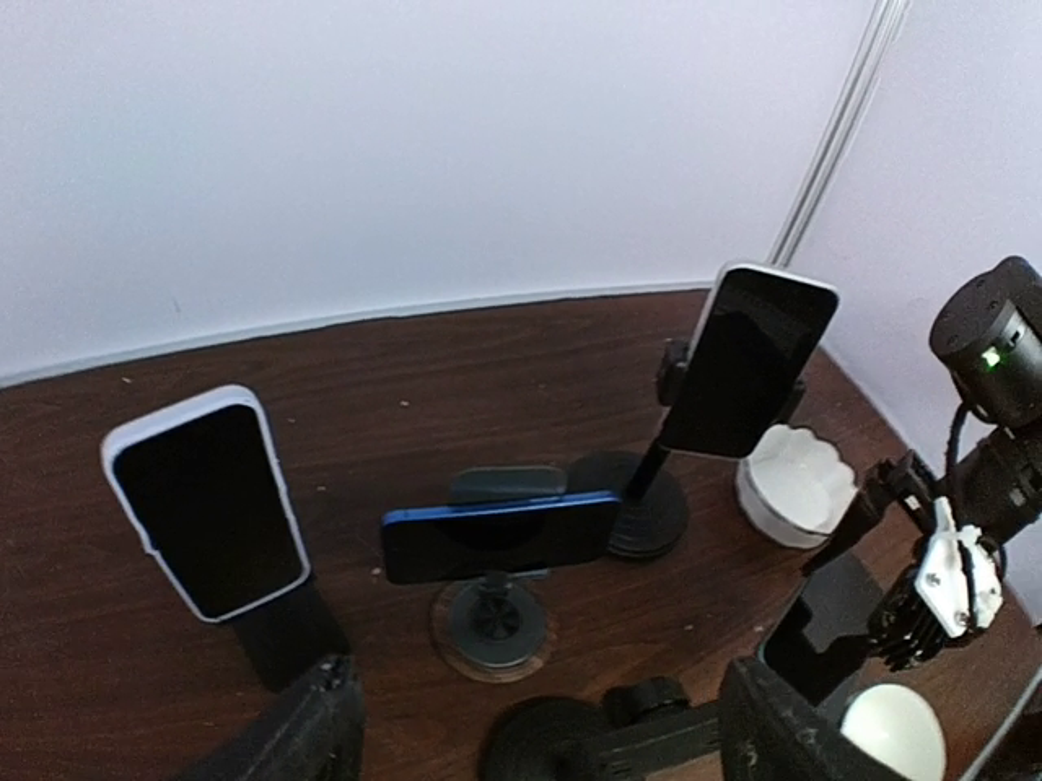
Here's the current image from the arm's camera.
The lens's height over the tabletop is 0.393 meters.
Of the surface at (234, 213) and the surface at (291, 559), the surface at (234, 213) is higher.
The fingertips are 0.291 meters off the tabletop.
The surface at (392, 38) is 0.304 meters above the tabletop.
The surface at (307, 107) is 0.239 meters above the tabletop.
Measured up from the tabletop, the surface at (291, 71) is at 0.276 meters.
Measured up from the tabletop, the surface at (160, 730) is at 0.000 meters.
